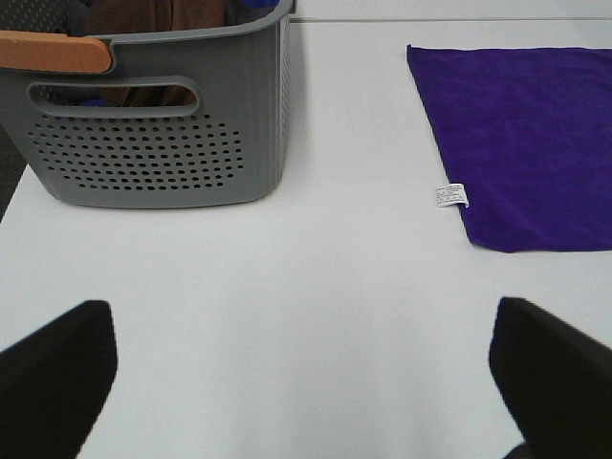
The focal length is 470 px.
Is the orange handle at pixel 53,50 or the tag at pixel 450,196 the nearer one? the orange handle
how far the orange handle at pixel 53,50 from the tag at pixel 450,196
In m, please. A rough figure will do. ~0.36 metres
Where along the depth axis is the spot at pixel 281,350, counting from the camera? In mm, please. ~367 millimetres
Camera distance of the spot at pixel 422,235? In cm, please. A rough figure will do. ~44 centimetres
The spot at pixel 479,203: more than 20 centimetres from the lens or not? yes
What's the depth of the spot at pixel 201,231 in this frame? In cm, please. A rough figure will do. ~44 centimetres
